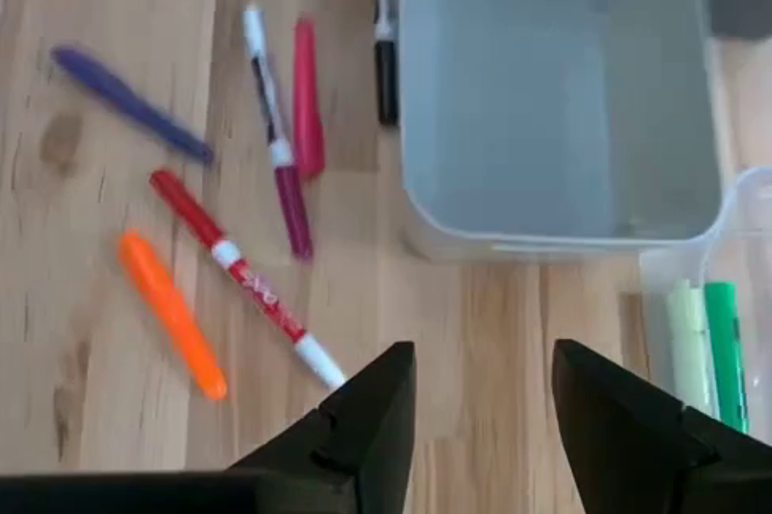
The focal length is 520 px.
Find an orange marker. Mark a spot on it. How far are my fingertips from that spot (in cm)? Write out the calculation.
Where the fingertips would meet: at (492, 362), depth ≈ 10.9 cm
Orange marker: at (147, 271), depth ≈ 23.4 cm
Ahead = object depth − fingertip depth = 23.4 − 10.9 = 12.5 cm
Right of the fingertips ≈ -14.5 cm
Down from the fingertips ≈ -2.0 cm
Total distance = √(ahead² + right² + down²) = √(12.5² + (-14.5)² + (-2.0)²) = 19.2 cm
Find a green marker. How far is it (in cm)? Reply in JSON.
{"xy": [720, 290], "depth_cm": 27.8}
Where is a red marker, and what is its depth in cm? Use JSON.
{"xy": [171, 190], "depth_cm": 24.3}
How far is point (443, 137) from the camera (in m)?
0.281
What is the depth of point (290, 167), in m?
0.255
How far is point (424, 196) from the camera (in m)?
0.271
